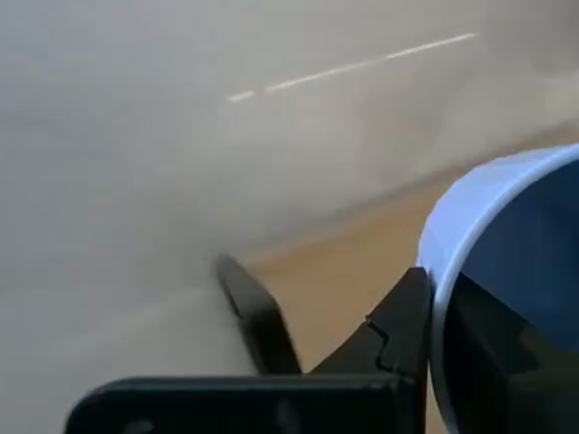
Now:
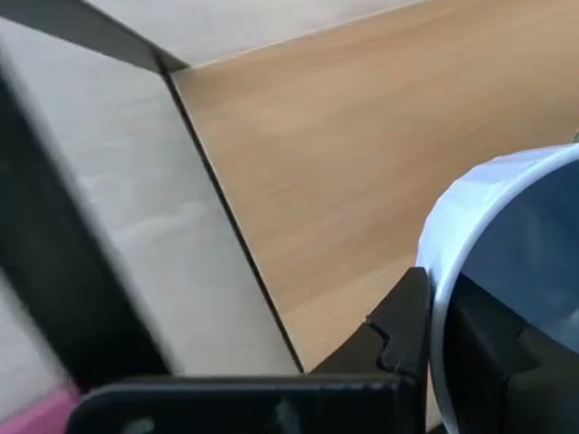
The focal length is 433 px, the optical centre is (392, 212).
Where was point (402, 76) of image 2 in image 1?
[368, 254]
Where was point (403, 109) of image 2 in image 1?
[369, 276]
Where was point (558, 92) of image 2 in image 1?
hidden
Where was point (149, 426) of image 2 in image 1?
on the gripper
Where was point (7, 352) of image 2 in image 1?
out of view
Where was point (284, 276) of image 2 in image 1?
hidden
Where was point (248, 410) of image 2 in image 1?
on the gripper
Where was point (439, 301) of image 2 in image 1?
on the gripper
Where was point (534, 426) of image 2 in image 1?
on the gripper
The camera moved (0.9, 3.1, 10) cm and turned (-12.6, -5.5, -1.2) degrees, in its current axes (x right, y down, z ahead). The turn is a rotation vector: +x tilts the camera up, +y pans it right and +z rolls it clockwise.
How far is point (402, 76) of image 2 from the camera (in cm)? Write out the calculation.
Match in image 1: (368, 254)
Lens distortion: small
Corrected for the turn = (368, 254) rotated by (12.6, 5.5, 1.2) degrees = (410, 158)
Parallax in y = 158 - 76 = 82 px
Pixels from centre = 158 - 212 = -54 px
Depth = (focal length × move down - pixels from centre × move ahead) / parallax = (433 × 3.1 - (-54) × 10) / 82 = (1342.3 - (-540)) / 82 = 1882.3 / 82 = 23.0 cm
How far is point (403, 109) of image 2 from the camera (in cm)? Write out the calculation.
Match in image 1: (369, 276)
Lens distortion: small
Corrected for the turn = (369, 276) rotated by (12.6, 5.5, 1.2) degrees = (410, 180)
Parallax in y = 180 - 109 = 71 px
Pixels from centre = 180 - 212 = -32 px
Depth = (focal length × move down - pixels from centre × move ahead) / parallax = (433 × 3.1 - (-32) × 10) / 71 = (1342.3 - (-320)) / 71 = 1662.3 / 71 = 23.4 cm
